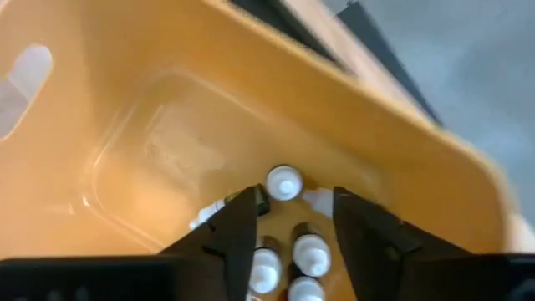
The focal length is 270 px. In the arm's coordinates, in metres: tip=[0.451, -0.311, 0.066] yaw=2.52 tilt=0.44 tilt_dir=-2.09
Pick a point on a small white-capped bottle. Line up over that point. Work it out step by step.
Small white-capped bottle: at (285, 180)
Where the gripper would land: (295, 192)
Gap right in the picture ≈ -0.005 m
Gap up in the picture ≈ 0.005 m
Picture right, in the arm's axes = (cos(yaw), sin(yaw)) = (cos(2.52), sin(2.52)) = (-0.813, 0.582)
Picture up, in the arm's axes = (-sin(yaw), cos(yaw)) = (-0.582, -0.813)
Move = gap right × picture right + gap up × picture up = -0.005 × (-0.813, 0.582) + 0.005 × (-0.582, -0.813) = (0.001, -0.007) m
Goal = tip + move = (0.451, -0.311) + (0.001, -0.007) = (0.452, -0.318) m
Length of the move = √(0.001² + (-0.007)²) = 0.007 m
Already lined up (within 0.02 m)? 0.007 < 0.02, so yes
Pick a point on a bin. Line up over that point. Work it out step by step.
Bin: at (182, 100)
Where the gripper would land: (295, 192)
Gap right in the picture ≈ -0.070 m
Gap up in the picture ≈ 0.055 m
Picture right, in the arm's axes = (cos(yaw), sin(yaw)) = (cos(2.52), sin(2.52)) = (-0.813, 0.582)
Picture up, in the arm's axes = (-sin(yaw), cos(yaw)) = (-0.582, -0.813)
Move = gap right × picture right + gap up × picture up = -0.070 × (-0.813, 0.582) + 0.055 × (-0.582, -0.813) = (0.025, -0.085) m
Goal = tip + move = (0.451, -0.311) + (0.025, -0.085) = (0.476, -0.396) m
Length of the move = √(0.025² + (-0.085)²) = 0.089 m
Already lined up (within 0.02 m)? 0.089 ≥ 0.02, so no
